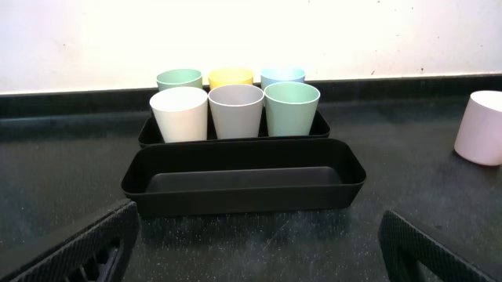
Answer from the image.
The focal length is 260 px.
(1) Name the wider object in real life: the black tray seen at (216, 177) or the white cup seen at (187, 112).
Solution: The black tray
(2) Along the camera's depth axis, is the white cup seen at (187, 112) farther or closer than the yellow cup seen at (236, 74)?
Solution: Closer
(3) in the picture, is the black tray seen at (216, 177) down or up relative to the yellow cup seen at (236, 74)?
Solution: Down
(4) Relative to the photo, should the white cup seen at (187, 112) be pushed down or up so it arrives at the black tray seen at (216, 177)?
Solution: Down
